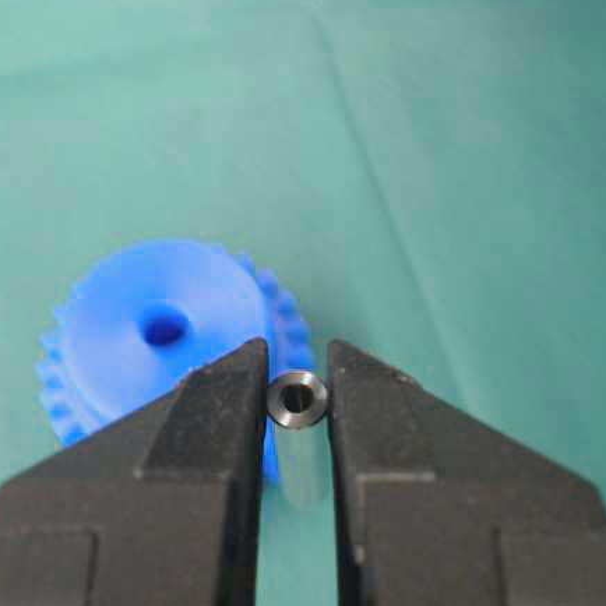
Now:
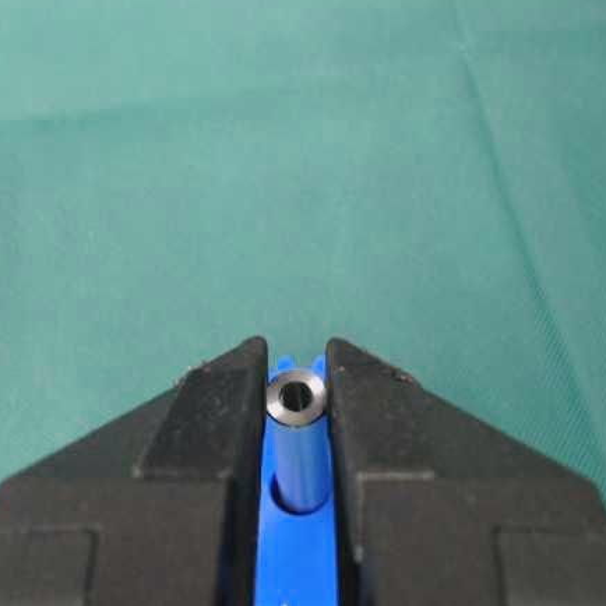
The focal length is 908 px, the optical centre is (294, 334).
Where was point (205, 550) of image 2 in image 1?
on the gripper
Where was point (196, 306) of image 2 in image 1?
[94, 222]
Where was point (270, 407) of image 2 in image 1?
moved
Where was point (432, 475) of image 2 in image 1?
on the gripper
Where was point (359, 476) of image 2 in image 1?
on the gripper
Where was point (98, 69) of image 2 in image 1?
[7, 42]
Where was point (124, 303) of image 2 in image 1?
[34, 224]
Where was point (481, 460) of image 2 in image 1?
on the gripper
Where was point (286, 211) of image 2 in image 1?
[170, 144]
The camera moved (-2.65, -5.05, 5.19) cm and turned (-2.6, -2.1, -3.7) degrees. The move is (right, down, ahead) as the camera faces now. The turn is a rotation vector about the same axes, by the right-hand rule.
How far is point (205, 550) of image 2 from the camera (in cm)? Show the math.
Match in image 1: it moves with the camera, so can't triangulate
Depth ≈ 8.6 cm
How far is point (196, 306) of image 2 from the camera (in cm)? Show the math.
Match in image 1: (94, 222)
Lens distortion: small
Without the rotation = (94, 222) rotated by (2.6, 2.1, 3.7) degrees = (136, 169)
Shift in y = 169 - 306 = -137 px
Pixels from centre = 169 - 334 = -165 px
Depth = (focal length · move down - pixels from centre · move ahead) / shift = (908 · (-5.05) - (-165) · 5.19) / (-137) = (-4585.4 - (-856.35)) / (-137) = -3729.05 / (-137) = 27.2 cm
